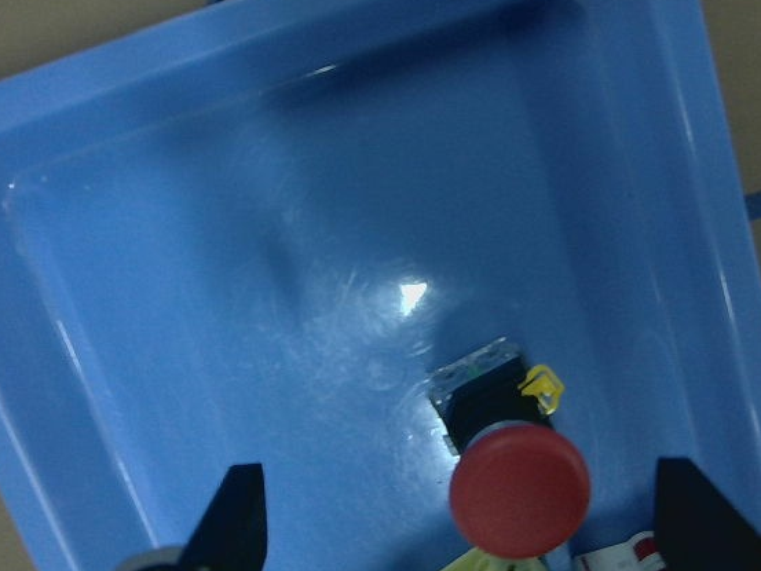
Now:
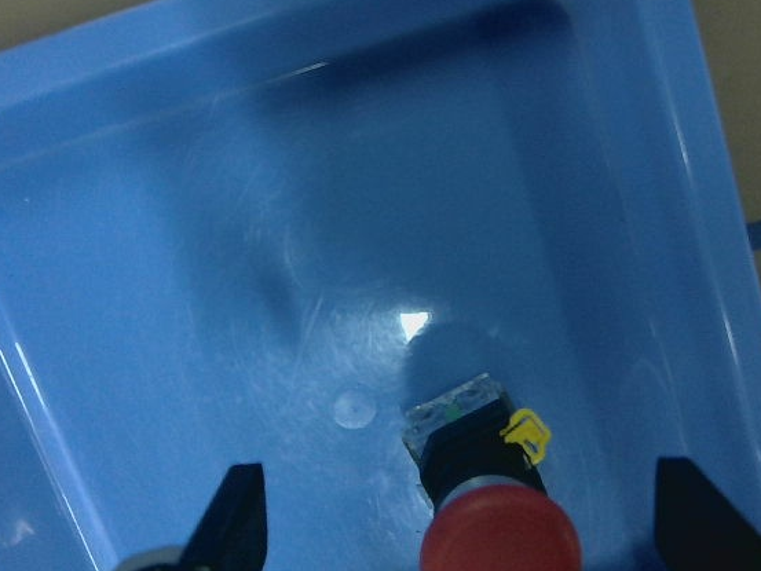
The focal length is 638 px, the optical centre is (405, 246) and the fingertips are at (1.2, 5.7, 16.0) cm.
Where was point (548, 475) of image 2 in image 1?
[560, 424]
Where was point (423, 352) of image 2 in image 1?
[445, 320]
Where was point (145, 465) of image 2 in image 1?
[191, 426]
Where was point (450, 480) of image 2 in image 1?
[473, 426]
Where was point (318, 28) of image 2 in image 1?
[340, 32]
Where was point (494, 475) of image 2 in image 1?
[513, 420]
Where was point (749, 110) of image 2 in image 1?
[749, 91]
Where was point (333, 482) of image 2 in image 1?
[363, 439]
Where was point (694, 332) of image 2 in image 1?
[696, 299]
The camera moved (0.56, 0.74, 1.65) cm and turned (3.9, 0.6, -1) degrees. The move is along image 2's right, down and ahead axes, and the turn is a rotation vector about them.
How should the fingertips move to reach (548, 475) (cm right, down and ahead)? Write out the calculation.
Same point in image 1: (560, 424)
Lens distortion: small
Corrected for the turn = (560, 424) rotated by (-3.9, -0.6, 1) degrees = (553, 474)
Disparity in x = 553 - 548 = 5 px, too small to triangulate
Estimated depth ~ 22.2 cm
Right of the camera = (x - centre x) * depth / focal length = (548 - 405) * 22.2 / 638 = 5.0 cm
Down from the camera = (y - centre y) * depth / focal length = (475 - 246) * 22.2 / 638 = 8.0 cm
Offset = (right, down, depth) - fingertips = (5.0, 8.0, 22.2) - (1.2, 5.7, 16.0) = (3.8, 2.3, 6.2) cm
If I closed now, would that point be between the fingertips? no
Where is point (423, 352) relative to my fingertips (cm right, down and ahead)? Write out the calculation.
Same point in image 1: (445, 320)
Lens distortion: small, but the shift is too small to rely on once the turn is undone
Estimated depth ~ 21.5 cm
Right of the camera = (x - centre x) * depth / focal length = (423 - 405) * 21.5 / 638 = 0.6 cm
Down from the camera = (y - centre y) * depth / focal length = (352 - 246) * 21.5 / 638 = 3.6 cm
Offset = (right, down, depth) - fingertips = (0.6, 3.6, 21.5) - (1.2, 5.7, 16.0) = (-0.6, -2.1, 5.5) cm
If I closed now, would that point be between the fingertips? no
